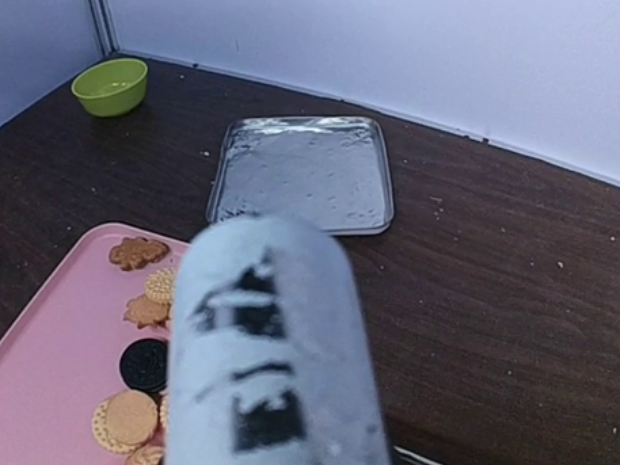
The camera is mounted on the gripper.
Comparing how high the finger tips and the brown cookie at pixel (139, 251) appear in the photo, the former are lower.
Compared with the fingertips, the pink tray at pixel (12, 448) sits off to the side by 0.207 metres left.
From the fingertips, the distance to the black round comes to 0.274 metres.
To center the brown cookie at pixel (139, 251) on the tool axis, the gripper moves 0.130 metres left and 0.142 metres down.
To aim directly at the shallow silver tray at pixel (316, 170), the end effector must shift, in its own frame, down.
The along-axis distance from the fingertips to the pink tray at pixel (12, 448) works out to 0.108 metres.
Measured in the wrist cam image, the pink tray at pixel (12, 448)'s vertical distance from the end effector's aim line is 0.217 metres down.
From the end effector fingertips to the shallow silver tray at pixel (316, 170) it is 0.425 metres.
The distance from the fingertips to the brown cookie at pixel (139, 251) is 0.351 metres.
